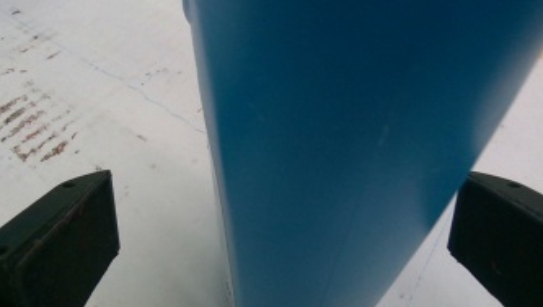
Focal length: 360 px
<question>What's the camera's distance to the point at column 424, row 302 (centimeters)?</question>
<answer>15.2 centimetres</answer>
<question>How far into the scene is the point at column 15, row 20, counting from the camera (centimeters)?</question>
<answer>27.6 centimetres</answer>
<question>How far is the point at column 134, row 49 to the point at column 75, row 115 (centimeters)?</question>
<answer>7.2 centimetres</answer>
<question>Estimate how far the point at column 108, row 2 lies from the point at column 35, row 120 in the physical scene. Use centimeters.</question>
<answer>14.2 centimetres</answer>
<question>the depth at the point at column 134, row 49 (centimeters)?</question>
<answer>25.7 centimetres</answer>
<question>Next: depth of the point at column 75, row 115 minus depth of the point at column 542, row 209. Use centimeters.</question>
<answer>13.7 centimetres</answer>
